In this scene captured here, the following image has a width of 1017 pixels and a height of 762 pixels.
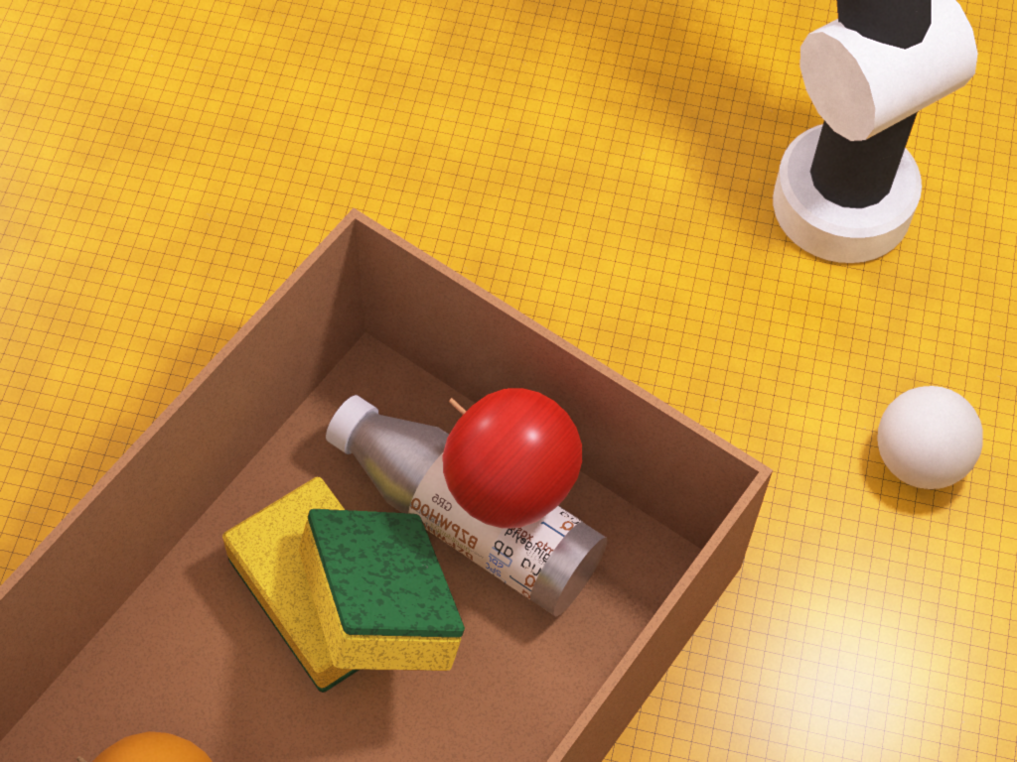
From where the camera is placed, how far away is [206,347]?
1.07 meters

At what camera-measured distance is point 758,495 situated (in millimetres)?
907

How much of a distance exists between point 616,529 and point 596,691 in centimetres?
9.4

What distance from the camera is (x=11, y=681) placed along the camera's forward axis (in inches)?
36.19

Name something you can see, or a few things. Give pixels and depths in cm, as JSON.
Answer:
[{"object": "ball", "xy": [930, 438], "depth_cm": 98.8}]

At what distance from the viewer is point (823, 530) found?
1019 millimetres

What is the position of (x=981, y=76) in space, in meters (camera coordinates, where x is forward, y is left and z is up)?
(1.176, -0.301, 0.194)

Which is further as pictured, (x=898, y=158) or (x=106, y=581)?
(x=898, y=158)

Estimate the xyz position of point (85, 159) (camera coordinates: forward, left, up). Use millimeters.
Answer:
(1130, 259, 136)

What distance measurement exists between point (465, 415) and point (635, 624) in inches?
6.10

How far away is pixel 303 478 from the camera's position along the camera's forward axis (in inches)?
40.32

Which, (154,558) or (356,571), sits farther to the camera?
(154,558)

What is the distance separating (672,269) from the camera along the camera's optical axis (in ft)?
3.61

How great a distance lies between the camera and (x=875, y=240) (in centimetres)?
108.2

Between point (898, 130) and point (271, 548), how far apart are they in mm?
411

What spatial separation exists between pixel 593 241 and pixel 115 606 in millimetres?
354

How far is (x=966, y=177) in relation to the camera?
113.7cm

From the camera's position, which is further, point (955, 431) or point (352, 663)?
point (955, 431)
